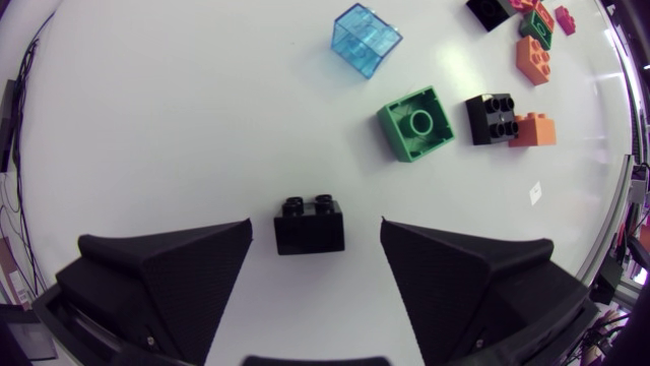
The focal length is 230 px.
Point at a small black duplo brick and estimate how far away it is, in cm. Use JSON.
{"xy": [309, 224], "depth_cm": 10.1}
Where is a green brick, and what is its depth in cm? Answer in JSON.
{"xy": [416, 123], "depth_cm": 11.6}
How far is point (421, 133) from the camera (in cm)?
10.8
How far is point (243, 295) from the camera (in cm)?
13.6
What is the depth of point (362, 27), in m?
0.10
